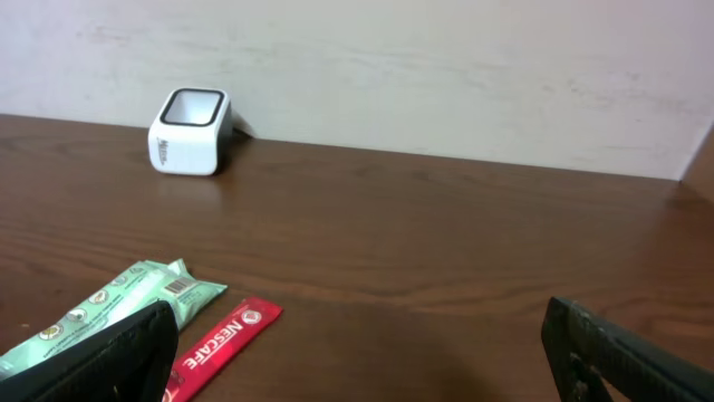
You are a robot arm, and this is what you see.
- Tell me the distance from the viewpoint to pixel 286,202. Measure in cm. Just the number.
= 45.1
- How far back from the lens is pixel 403,60? Measure in cm. Just the number.
= 52.7
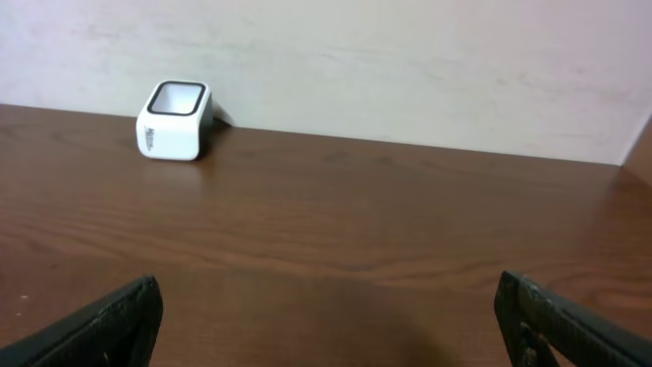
- Tell me the distance from the viewpoint to pixel 594,327. Measure in cm. Just the number.
= 6.3
- How far back from the lens is pixel 511,328? Measure in cm. Just the number.
= 8.5
